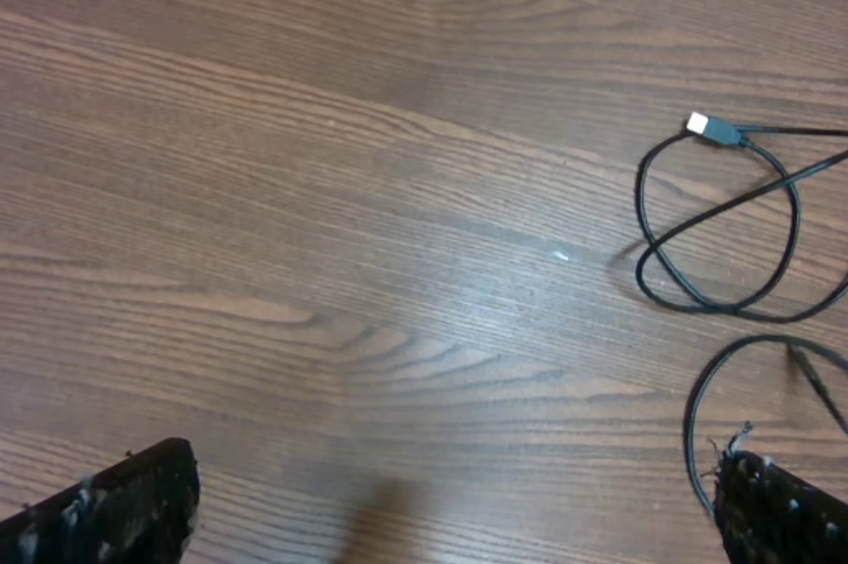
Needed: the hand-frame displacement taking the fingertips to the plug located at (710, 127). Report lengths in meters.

right by 0.186, then up by 0.001, then forward by 0.344

